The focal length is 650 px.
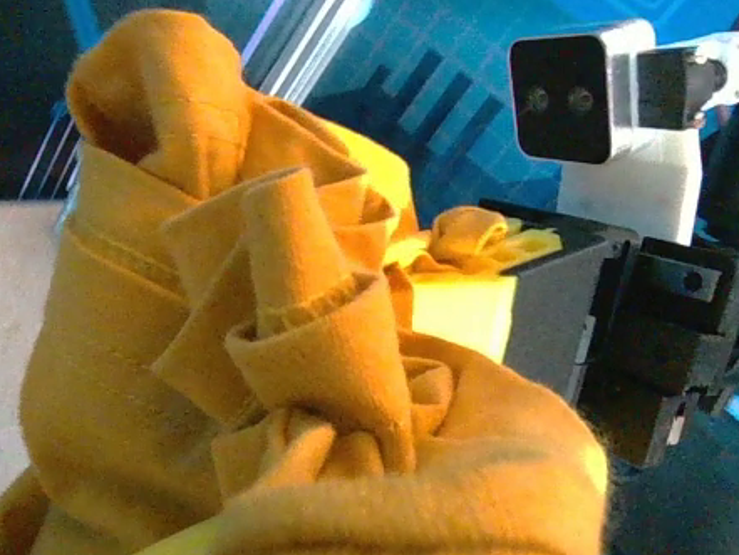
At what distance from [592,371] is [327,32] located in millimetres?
620

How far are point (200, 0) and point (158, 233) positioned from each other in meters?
0.562

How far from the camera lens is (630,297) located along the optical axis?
0.208m

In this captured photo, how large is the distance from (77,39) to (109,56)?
18.54 inches

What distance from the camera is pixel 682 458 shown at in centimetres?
68.3

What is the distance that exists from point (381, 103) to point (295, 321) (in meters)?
0.702

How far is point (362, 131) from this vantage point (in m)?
0.757

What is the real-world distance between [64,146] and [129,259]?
546mm

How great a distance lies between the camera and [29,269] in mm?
483

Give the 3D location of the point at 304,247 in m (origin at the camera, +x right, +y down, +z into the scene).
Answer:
(-0.008, -0.004, 0.077)

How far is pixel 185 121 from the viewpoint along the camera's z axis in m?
0.096

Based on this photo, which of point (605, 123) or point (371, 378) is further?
point (605, 123)

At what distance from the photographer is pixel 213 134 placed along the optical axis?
9.9 centimetres

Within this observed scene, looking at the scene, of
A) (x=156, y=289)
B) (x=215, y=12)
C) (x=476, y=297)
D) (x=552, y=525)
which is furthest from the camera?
(x=215, y=12)

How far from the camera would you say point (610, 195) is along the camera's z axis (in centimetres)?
23.0

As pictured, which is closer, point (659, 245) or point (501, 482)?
point (501, 482)

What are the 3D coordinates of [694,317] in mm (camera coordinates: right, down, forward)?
(96, 12, 195)

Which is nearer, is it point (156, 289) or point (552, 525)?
point (552, 525)

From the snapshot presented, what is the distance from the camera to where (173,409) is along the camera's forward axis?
0.100m

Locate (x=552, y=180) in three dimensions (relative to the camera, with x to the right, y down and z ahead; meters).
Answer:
(0.191, -0.102, 0.694)

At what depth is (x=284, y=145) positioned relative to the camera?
0.104 m

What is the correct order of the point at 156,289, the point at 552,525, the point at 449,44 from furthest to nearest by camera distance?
the point at 449,44 > the point at 156,289 > the point at 552,525
